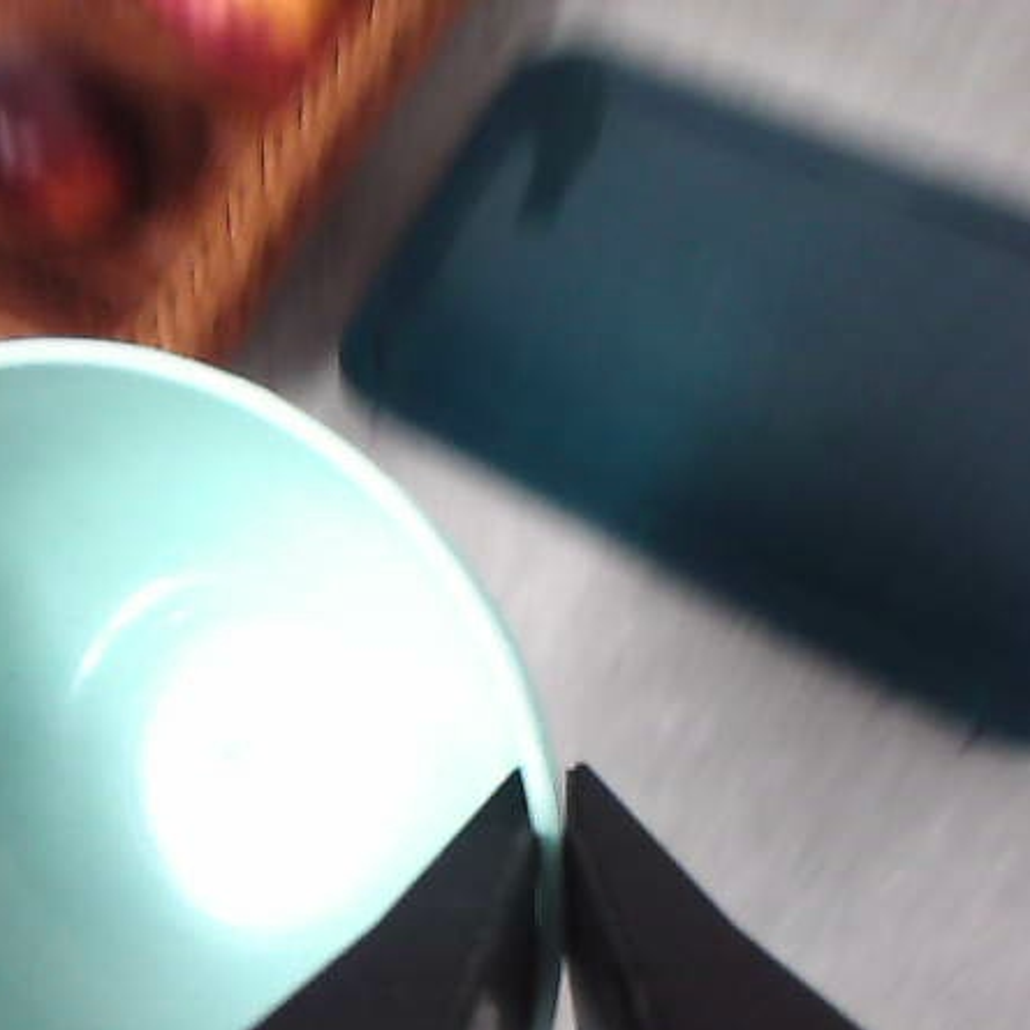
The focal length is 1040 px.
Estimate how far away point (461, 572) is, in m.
0.11
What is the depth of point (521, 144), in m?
0.38
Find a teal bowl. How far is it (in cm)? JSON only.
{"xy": [153, 693], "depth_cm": 16.7}
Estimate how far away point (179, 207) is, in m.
0.39
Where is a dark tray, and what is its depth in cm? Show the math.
Pixel: (927, 422)
Opposite edges: (699, 577), (902, 172)
Size in the image = sqrt((902 - 699)^2 + (577 - 172)^2) = 453 px
Physical size ≈ 15.1 cm
Distance = focal length * physical size / size in the image = 1040 * 15.1 / 453 = 34.7 cm
